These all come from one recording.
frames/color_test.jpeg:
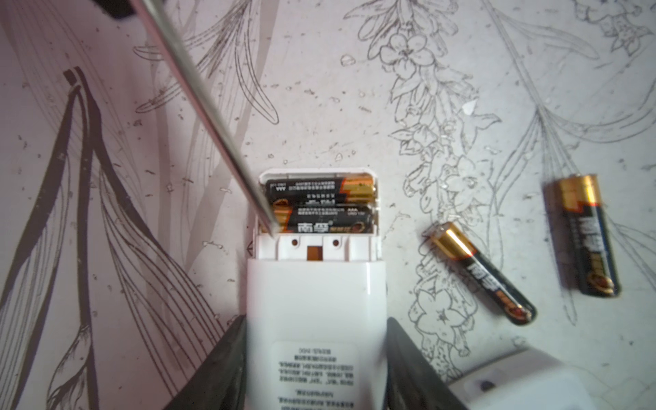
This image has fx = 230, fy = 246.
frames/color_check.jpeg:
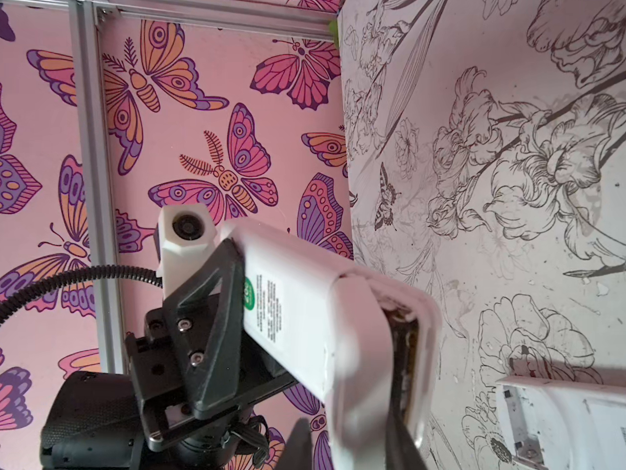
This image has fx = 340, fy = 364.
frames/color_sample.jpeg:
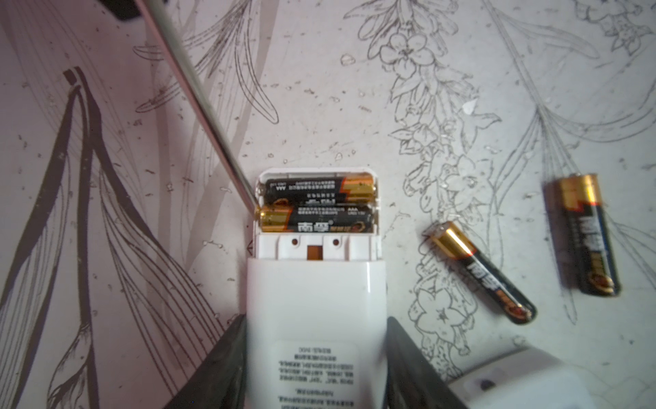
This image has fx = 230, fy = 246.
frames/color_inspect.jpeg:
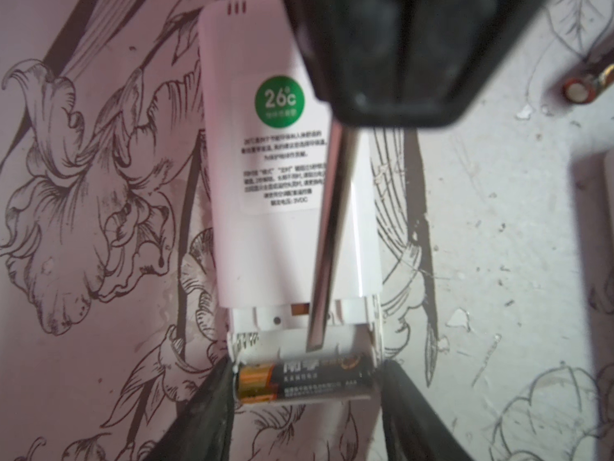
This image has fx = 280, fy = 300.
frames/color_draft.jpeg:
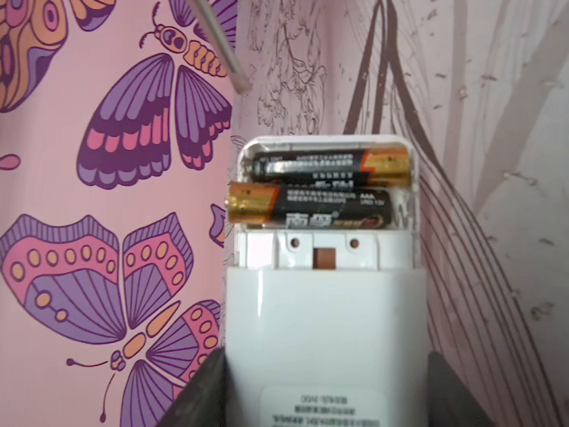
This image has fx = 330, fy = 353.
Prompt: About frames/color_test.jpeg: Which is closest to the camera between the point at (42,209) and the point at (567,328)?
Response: I'd say the point at (567,328).

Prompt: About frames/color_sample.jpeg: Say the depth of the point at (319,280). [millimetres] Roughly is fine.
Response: Approximately 84 mm.

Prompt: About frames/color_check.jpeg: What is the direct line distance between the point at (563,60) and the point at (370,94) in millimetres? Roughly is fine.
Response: Roughly 298 mm.

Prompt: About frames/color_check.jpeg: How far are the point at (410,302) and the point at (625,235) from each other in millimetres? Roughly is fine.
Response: 153 mm

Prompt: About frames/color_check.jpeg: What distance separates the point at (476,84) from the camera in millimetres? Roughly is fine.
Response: It's about 266 mm away.

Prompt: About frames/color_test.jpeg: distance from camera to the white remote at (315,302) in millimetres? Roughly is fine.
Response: Estimated at 83 mm.

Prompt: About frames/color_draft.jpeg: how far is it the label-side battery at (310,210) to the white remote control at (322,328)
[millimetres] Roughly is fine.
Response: My estimate is 28 mm.

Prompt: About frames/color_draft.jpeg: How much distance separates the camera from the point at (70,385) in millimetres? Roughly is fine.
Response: Its depth is about 380 mm.

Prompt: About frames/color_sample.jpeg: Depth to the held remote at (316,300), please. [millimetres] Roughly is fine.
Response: 84 mm.

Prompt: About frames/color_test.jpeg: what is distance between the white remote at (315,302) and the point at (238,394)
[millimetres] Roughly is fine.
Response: Just about 39 mm.

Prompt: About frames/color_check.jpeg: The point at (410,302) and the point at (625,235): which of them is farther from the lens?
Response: The point at (625,235) is the farther one.

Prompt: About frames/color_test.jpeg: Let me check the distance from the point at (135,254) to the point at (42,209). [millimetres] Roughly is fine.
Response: Around 57 mm.

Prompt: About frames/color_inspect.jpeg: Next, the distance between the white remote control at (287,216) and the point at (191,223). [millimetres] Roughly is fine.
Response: Straight line: 45 mm.

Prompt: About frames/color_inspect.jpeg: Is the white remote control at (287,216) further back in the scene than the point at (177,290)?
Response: no

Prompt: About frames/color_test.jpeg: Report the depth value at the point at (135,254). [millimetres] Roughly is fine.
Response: Looks like 110 mm.

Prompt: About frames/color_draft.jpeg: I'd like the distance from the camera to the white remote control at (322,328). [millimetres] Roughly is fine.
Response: 86 mm.

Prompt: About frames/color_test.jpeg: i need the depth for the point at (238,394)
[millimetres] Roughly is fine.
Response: It's about 80 mm away.

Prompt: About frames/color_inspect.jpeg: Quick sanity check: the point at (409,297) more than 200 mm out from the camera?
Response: no

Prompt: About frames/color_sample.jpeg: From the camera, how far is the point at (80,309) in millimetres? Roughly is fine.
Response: That's 110 mm.

